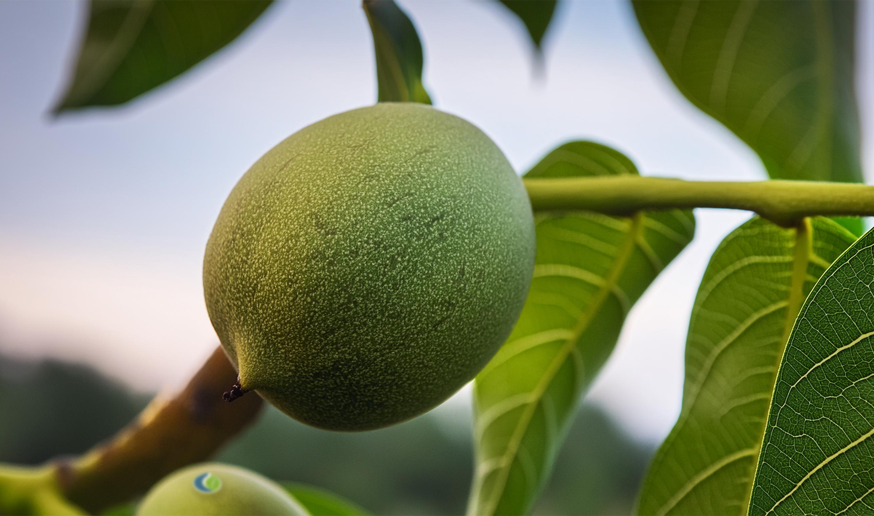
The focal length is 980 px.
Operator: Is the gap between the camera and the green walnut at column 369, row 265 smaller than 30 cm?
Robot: yes
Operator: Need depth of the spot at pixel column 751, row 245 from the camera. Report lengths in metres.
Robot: 0.176 m
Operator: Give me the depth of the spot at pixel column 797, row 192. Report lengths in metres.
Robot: 0.152 m
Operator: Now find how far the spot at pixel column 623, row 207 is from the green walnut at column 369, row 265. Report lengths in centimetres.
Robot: 5.1 cm
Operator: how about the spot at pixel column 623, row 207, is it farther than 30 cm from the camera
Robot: no
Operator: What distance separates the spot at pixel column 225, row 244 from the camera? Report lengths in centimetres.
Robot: 14.2 cm
